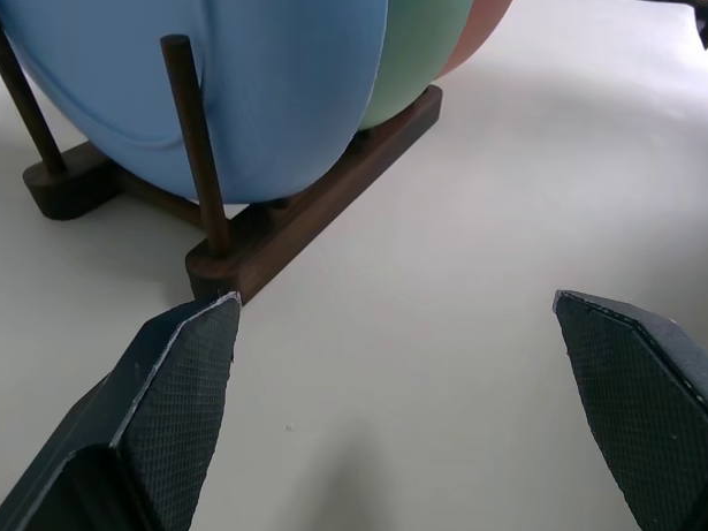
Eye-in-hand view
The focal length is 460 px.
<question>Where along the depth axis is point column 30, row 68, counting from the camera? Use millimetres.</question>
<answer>~175mm</answer>
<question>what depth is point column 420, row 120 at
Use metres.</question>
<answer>~0.280m</answer>
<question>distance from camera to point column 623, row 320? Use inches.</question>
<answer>~3.0in</answer>
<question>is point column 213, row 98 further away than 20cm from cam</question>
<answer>no</answer>
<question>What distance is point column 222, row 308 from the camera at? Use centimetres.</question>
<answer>~9.3cm</answer>
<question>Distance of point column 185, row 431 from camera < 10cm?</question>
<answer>yes</answer>
